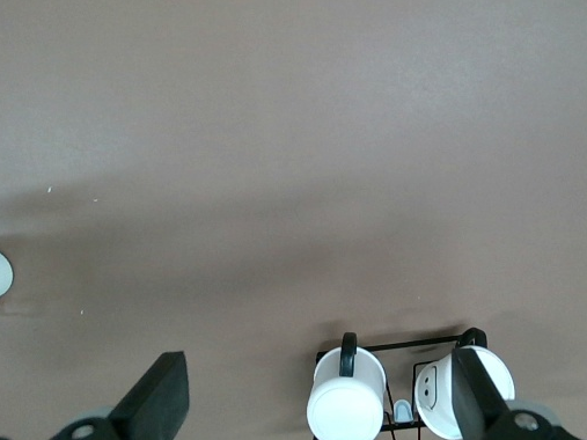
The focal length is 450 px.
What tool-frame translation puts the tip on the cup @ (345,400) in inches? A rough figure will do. Right: 0 inches, down: 8 inches and forward: 12 inches.
